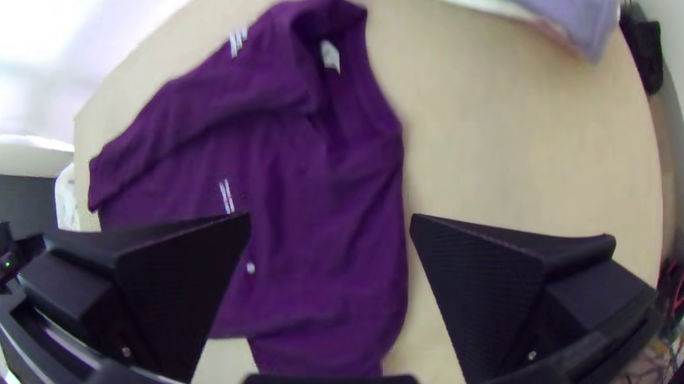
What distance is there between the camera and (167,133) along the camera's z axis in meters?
0.311

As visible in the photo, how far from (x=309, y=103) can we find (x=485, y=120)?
0.171m

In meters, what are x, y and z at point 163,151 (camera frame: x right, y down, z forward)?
(-0.255, -0.050, 0.329)

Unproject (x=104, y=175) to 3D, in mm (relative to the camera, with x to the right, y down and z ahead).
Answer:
(-487, -11, 407)

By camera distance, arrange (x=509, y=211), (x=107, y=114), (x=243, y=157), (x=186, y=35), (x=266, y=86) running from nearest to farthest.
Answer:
(x=509, y=211), (x=266, y=86), (x=243, y=157), (x=186, y=35), (x=107, y=114)

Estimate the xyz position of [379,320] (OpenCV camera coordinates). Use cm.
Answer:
(3.8, 13.1, 25.3)

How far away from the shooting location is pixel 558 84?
19.5 cm

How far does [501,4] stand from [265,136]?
0.282 metres

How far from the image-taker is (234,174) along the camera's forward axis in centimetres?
30.4

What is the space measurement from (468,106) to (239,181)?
25.9 centimetres

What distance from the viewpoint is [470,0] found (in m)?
0.199

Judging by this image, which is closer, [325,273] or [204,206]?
[325,273]

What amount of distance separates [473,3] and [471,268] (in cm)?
25.9

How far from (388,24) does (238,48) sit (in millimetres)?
167

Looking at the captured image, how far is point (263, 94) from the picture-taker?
25.8cm

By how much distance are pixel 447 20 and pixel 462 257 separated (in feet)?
0.828

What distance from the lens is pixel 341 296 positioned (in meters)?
0.262

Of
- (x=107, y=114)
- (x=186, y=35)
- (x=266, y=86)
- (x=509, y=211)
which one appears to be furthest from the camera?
(x=107, y=114)

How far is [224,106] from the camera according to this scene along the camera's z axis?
10.75 inches

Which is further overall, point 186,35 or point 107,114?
point 107,114

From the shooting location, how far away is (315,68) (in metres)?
0.247

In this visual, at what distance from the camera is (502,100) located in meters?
0.218

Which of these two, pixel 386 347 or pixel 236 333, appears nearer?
pixel 386 347
